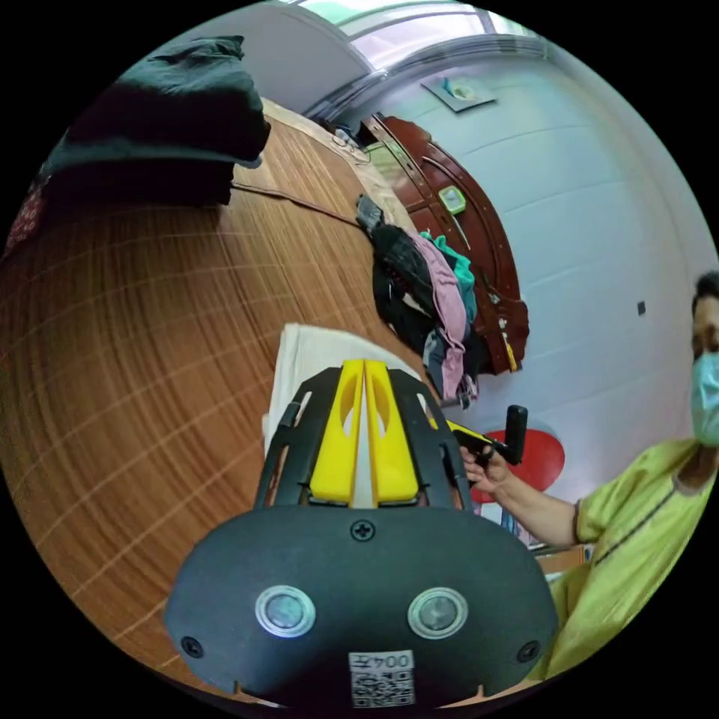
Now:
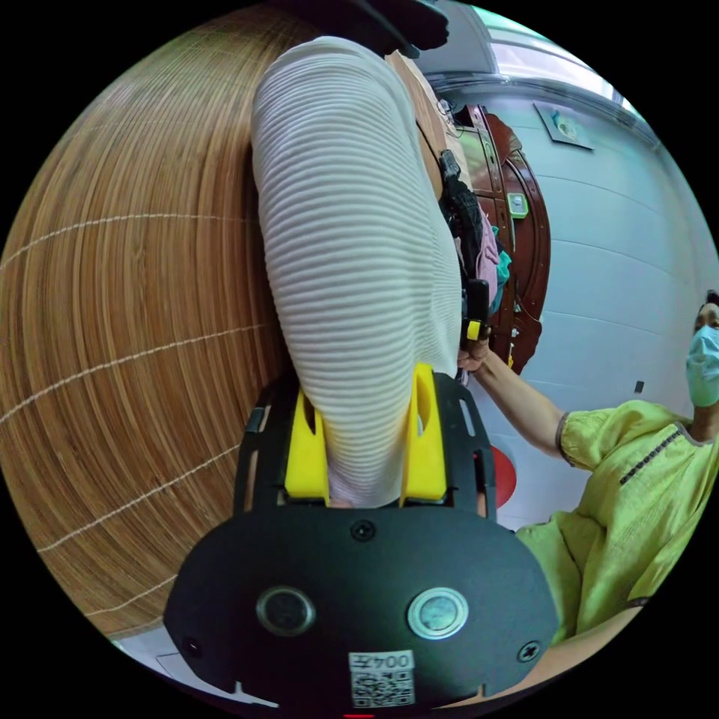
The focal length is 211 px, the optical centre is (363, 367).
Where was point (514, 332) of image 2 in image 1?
[502, 322]
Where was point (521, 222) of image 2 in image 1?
[464, 215]
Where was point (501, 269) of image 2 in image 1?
[464, 276]
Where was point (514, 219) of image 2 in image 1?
[456, 216]
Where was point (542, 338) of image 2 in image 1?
[531, 315]
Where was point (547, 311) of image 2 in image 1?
[525, 286]
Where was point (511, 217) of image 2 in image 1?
[452, 215]
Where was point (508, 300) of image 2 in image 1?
[483, 297]
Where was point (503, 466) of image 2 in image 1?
[544, 444]
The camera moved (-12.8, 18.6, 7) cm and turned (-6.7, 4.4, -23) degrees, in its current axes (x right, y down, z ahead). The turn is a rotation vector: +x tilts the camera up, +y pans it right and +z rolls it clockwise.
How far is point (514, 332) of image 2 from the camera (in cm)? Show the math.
Same point in image 1: (502, 322)
Lens distortion: too large to triangulate
Estimated depth ≈ 133.1 cm
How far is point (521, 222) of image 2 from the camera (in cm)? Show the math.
Same point in image 1: (464, 215)
Lens distortion: too large to triangulate
Estimated depth ≈ 106.0 cm
